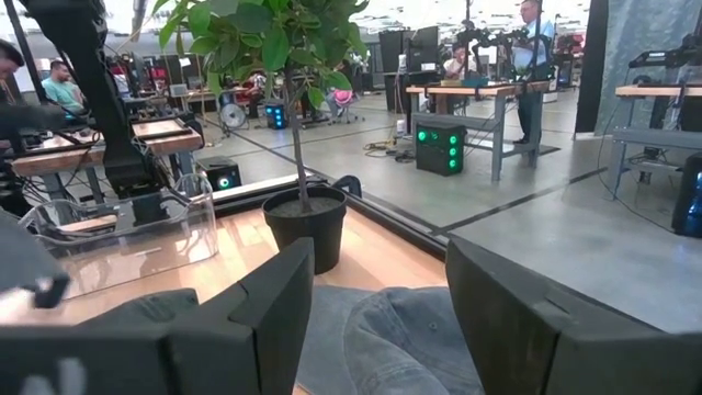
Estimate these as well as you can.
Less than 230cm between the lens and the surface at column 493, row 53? No.
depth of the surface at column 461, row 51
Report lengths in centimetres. 340.8cm, roughly.
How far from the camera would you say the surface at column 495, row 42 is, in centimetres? Looks like 326.2cm.
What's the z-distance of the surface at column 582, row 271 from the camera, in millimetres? It's 1930mm away.
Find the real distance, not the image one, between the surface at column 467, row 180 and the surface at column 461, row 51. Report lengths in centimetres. My estimate is 124.5cm.
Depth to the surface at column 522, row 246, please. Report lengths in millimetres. 2225mm.
